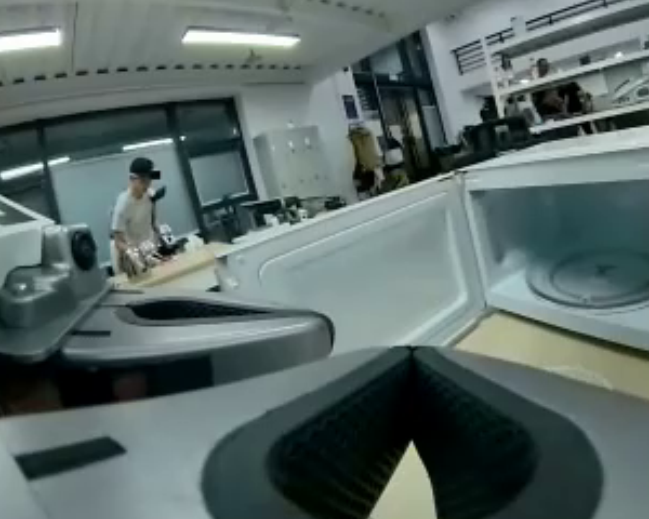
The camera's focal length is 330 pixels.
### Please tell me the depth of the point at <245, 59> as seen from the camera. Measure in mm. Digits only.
3847

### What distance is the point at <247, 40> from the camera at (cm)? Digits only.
259

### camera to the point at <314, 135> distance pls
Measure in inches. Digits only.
175

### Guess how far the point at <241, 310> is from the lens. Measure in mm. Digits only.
161

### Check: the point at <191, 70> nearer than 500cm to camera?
Yes.

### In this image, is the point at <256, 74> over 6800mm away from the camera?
No.

